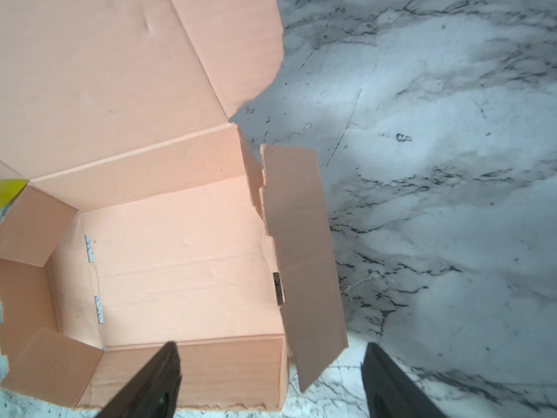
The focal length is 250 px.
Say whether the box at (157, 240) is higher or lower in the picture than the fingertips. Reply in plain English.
In the picture, the box at (157, 240) appears higher than the fingertips.
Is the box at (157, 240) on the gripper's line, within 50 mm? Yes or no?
no
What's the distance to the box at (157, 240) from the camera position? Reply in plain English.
Maybe 190 mm.
